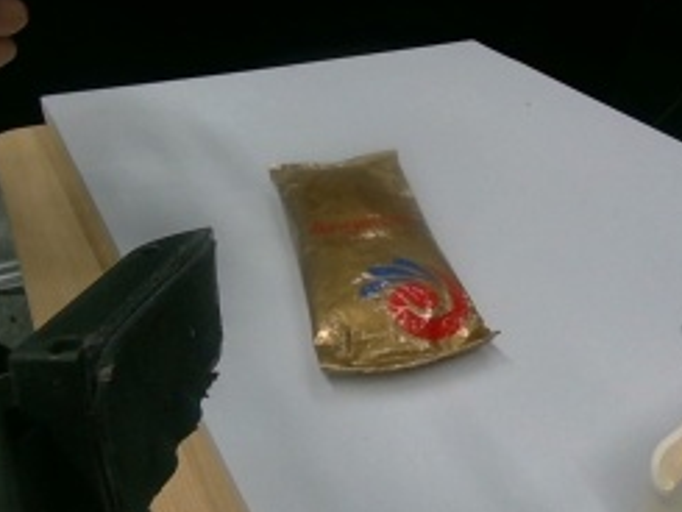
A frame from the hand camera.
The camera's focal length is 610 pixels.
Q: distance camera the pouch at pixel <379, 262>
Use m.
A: 0.346 m
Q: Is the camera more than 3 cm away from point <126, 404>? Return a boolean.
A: true
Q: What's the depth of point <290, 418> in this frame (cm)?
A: 28.9 cm
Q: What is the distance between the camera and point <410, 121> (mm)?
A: 557 mm
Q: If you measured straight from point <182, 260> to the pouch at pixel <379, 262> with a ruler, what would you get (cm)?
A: 26.4 cm
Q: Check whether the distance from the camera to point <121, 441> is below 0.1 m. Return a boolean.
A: true
